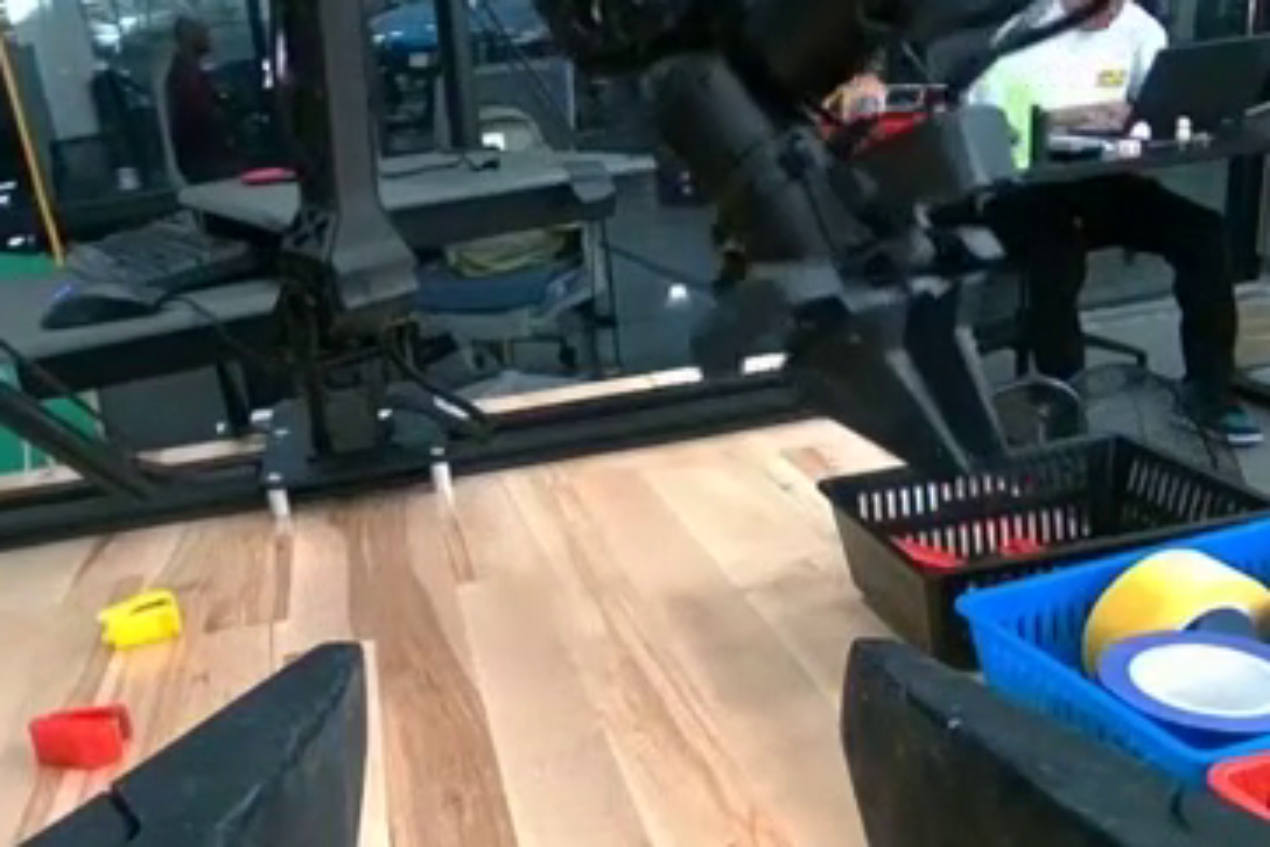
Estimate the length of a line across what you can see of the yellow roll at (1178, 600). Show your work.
Actual size ≈ 5.7 cm
Edges: (1090, 617), (1262, 585)
Size in the image = √((1262 − 1090)² + (617 − 585)²) = 175 px
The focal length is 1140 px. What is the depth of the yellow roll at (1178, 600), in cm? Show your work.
Depth = focal length × actual size ÷ size in the image = 1140 × 5.7 ÷ 175 = 37.1 cm
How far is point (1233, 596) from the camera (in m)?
0.375
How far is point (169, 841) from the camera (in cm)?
6.7
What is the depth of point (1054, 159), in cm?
245.1
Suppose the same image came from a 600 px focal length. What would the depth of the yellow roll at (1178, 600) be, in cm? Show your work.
Depth = focal length × actual size ÷ size in the image = 600 × 5.7 ÷ 175 = 19.5 cm
